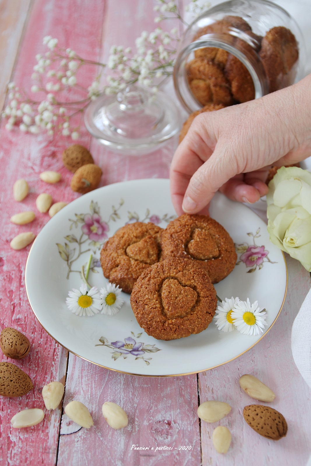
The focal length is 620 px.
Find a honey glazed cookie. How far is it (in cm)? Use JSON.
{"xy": [173, 299], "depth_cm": 39.4}
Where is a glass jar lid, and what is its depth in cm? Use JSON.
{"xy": [133, 120], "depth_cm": 58.6}
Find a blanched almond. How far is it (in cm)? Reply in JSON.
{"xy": [256, 388], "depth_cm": 39.4}
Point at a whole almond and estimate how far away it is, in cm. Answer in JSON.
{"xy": [265, 421], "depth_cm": 37.6}
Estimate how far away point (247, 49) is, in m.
0.485
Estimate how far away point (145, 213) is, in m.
0.493
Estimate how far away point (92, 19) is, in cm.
72.5
